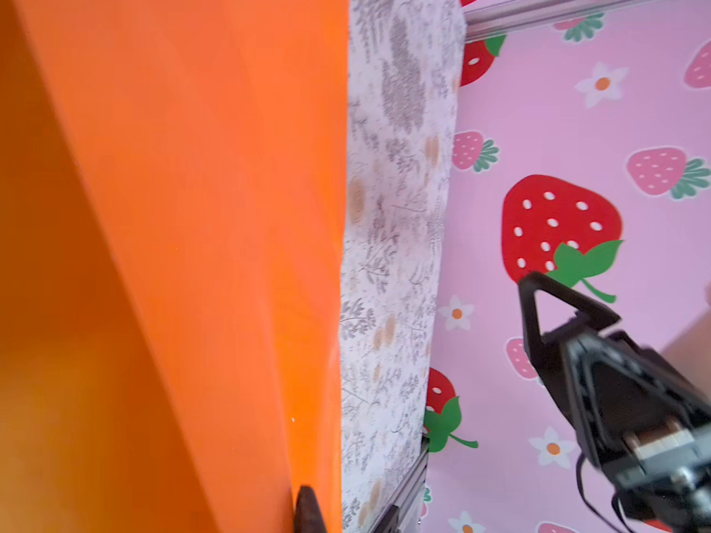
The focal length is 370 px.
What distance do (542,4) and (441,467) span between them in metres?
0.770

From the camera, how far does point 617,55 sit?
2.200 feet

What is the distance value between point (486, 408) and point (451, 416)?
6.7cm

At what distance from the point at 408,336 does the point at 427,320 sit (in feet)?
0.347

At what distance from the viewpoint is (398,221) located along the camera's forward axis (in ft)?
1.511

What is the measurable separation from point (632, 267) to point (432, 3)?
0.470m

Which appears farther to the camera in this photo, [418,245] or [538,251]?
[538,251]

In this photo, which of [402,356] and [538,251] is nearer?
[402,356]

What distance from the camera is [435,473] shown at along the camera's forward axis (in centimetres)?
75.2

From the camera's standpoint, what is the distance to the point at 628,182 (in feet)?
2.155

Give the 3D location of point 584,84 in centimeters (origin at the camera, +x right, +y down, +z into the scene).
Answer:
(35.7, -26.9, 68.4)

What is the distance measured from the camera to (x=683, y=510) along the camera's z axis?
237mm

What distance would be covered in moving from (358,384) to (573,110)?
574 mm

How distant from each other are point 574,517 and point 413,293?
46.0 cm

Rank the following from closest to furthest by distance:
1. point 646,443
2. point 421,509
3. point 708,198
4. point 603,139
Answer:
point 646,443, point 708,198, point 603,139, point 421,509

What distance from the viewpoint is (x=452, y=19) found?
0.607m

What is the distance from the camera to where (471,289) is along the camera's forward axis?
29.03 inches

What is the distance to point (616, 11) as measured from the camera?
673 mm

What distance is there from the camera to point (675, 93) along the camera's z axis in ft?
2.109

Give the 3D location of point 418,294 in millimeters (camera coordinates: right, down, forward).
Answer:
(90, 42, 583)

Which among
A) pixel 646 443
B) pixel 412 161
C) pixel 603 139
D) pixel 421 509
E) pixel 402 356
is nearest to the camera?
pixel 646 443

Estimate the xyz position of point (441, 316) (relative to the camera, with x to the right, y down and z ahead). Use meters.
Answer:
(0.159, 0.094, 0.757)

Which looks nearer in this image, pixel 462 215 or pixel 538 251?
pixel 538 251
